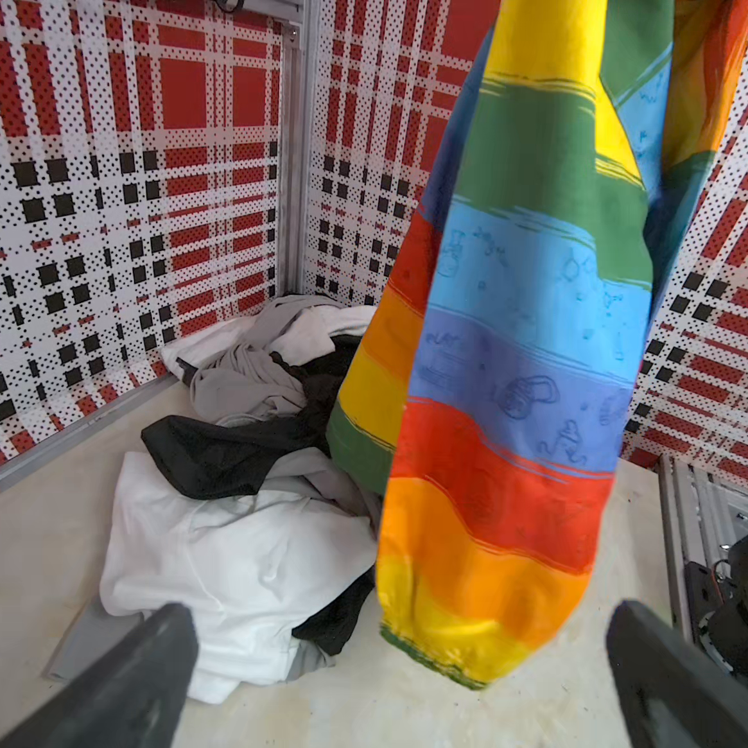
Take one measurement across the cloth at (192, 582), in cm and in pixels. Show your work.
True size ≈ 19.5 cm
Edge pixels: (105, 560), (313, 614)
Apparent size = √((313 - 105)² + (614 - 560)²) = 215 px
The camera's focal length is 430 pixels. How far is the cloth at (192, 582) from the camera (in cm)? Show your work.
Distance from the camera = focal length · true size / apparent size = 430 · 19.5 / 215 = 39.0 cm
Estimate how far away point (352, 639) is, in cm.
40.9
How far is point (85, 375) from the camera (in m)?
0.575
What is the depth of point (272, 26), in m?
0.611
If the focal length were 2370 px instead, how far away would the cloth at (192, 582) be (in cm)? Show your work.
Distance from the camera = focal length · true size / apparent size = 2370 · 19.5 / 215 = 215.0 cm
